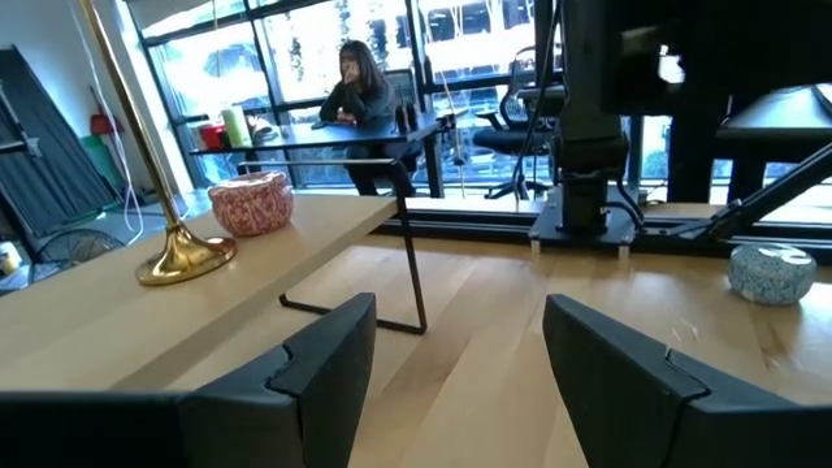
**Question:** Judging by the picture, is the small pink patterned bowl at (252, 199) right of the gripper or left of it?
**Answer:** left

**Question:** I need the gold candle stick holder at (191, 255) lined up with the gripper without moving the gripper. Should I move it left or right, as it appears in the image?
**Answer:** right

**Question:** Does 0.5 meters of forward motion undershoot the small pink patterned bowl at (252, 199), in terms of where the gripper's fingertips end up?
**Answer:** No.

